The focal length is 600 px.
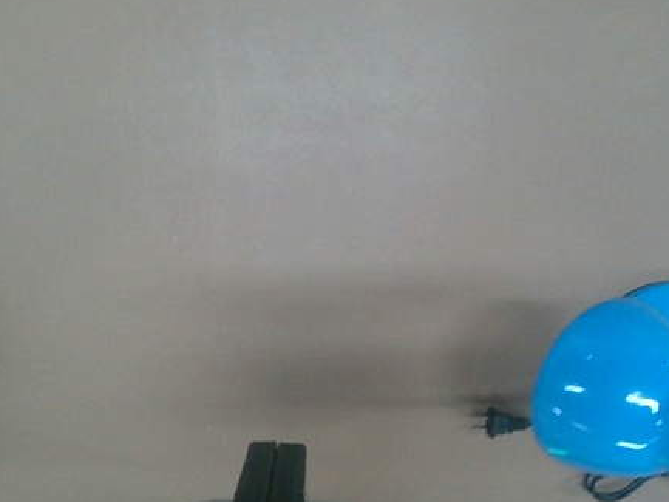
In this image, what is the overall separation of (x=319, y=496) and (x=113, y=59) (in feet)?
1.534

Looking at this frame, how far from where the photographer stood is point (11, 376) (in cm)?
58.4

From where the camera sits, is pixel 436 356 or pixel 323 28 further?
pixel 436 356

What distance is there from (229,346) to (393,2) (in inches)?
13.92

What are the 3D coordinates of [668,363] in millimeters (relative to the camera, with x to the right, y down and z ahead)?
(192, 65, 345)

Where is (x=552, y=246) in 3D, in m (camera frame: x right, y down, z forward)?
(0.204, -0.004, 0.566)

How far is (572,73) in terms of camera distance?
545 millimetres

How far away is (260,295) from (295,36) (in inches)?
9.51

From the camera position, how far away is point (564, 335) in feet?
1.194

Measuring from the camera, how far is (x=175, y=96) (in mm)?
548

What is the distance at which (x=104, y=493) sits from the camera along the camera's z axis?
599 mm

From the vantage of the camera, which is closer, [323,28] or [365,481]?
[323,28]

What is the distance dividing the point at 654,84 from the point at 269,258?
0.385 m

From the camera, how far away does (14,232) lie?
0.565 metres

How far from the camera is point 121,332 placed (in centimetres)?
57.8

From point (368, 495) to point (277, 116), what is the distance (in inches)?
15.09

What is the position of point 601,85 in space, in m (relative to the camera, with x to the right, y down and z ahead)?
(0.241, -0.149, 0.546)

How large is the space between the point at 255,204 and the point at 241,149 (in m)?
0.053

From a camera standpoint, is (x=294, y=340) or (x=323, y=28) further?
(x=294, y=340)

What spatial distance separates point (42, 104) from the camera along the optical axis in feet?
1.803

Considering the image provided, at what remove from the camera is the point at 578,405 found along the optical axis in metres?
0.355
